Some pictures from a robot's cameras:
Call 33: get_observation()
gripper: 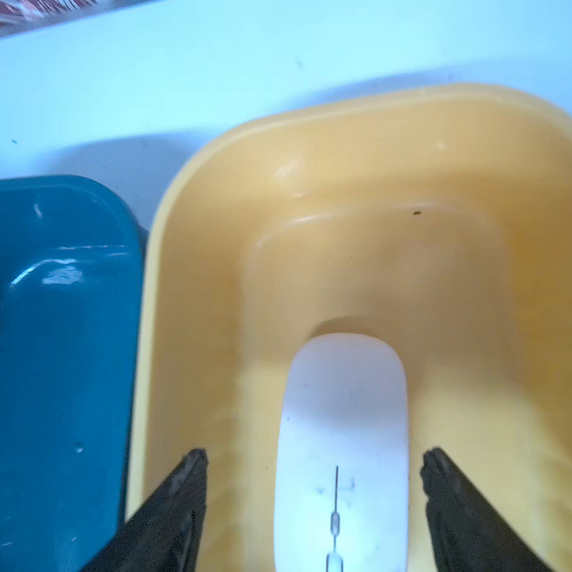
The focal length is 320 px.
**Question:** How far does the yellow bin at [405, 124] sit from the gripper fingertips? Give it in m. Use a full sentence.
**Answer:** Distance from the claw tips to the yellow bin at [405, 124] is estimated at 0.12 m.

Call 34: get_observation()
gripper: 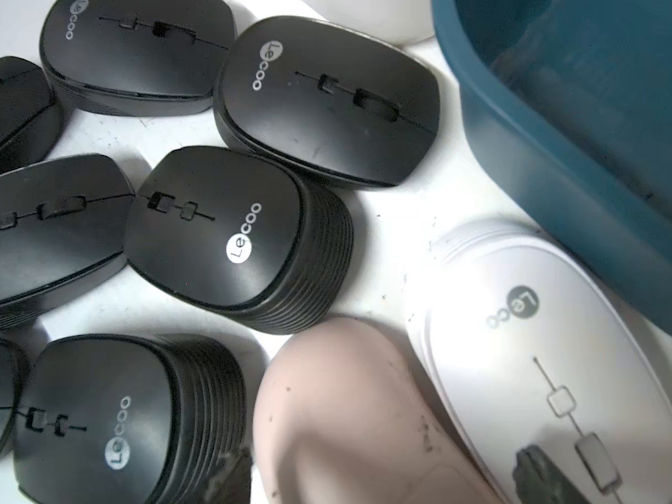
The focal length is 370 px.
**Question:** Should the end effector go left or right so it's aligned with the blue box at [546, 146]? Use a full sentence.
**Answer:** To bring the tool in line with the blue box at [546, 146], nudge it right.

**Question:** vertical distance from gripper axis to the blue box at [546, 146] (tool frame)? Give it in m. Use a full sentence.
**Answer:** Measured in the wrist cam image, the blue box at [546, 146]'s vertical distance from the end effector's aim line is 0.07 m up.

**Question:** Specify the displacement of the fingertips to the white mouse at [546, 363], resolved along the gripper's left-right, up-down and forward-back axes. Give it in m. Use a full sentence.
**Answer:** From the current fingertip position, the white mouse at [546, 363] is reached by moving 0.05 m right, 0.02 m up and 0.02 m forward.

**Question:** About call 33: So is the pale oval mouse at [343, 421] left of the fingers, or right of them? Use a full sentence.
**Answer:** To center on the pale oval mouse at [343, 421], the arm must translate right.

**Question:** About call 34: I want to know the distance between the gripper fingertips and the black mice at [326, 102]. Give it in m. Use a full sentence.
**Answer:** Measured from the fingertips, the black mice at [326, 102] is 0.11 m away.

